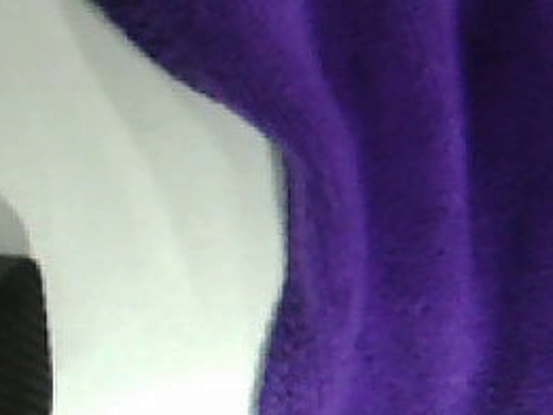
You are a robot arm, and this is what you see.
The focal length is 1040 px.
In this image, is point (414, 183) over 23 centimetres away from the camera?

No.

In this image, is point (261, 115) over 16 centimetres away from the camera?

No.

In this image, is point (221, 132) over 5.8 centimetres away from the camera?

Yes.

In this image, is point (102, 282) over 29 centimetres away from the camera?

No.

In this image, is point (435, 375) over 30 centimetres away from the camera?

No.

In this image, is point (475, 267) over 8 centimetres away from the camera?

Yes.

